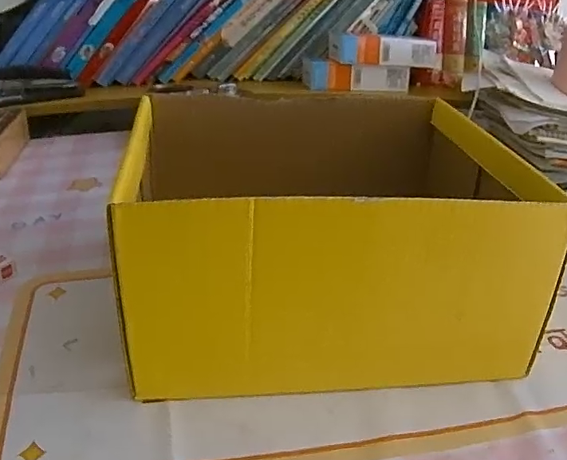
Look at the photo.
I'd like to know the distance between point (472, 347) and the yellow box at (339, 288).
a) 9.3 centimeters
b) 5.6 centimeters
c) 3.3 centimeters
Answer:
a)
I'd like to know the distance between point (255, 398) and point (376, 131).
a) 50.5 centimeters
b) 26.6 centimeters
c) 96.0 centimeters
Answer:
b)
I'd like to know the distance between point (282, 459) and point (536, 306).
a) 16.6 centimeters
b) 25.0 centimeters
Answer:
a)
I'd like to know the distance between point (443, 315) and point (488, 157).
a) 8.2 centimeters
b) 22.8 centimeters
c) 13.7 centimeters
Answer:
c)
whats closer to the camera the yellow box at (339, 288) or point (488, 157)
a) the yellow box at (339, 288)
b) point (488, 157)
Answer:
a)
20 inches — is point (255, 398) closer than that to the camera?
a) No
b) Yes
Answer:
b)
